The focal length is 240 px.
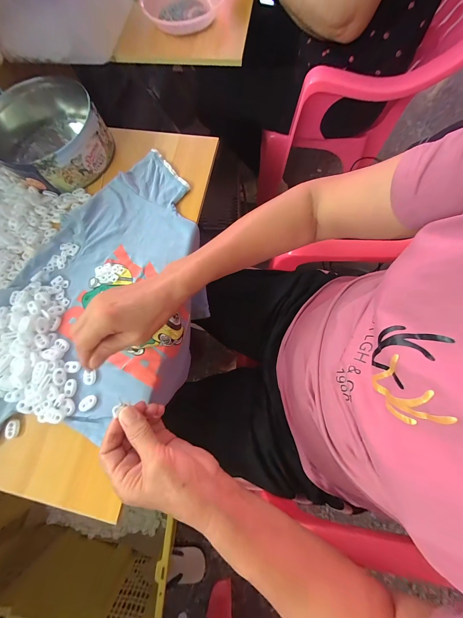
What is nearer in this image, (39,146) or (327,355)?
(327,355)

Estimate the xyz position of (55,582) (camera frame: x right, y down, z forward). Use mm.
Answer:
(-400, 610, 549)

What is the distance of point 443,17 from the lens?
565 mm

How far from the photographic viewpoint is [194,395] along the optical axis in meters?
0.509

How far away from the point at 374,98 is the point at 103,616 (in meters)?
1.241

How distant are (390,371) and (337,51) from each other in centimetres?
72.9

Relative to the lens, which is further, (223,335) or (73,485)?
(223,335)

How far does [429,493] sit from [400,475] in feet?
0.070

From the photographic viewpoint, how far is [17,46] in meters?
0.457

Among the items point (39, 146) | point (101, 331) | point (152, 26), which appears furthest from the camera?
point (152, 26)

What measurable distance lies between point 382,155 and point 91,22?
115.0 cm

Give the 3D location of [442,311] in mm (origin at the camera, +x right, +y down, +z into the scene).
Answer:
(162, 1, 196)

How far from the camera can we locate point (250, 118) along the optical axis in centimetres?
70.2

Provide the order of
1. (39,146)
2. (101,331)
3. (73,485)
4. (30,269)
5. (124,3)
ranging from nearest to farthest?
(101,331), (73,485), (30,269), (39,146), (124,3)

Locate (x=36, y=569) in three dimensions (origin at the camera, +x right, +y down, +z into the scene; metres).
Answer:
(-0.460, 0.605, 0.567)

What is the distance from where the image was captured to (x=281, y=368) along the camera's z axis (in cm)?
39.5

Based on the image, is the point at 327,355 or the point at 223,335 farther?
the point at 223,335

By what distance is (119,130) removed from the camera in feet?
1.425

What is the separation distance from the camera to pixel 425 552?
0.184 meters

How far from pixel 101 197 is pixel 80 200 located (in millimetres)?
38

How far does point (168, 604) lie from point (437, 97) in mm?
2050

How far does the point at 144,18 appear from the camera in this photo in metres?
0.481

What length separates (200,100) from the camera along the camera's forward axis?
668 millimetres
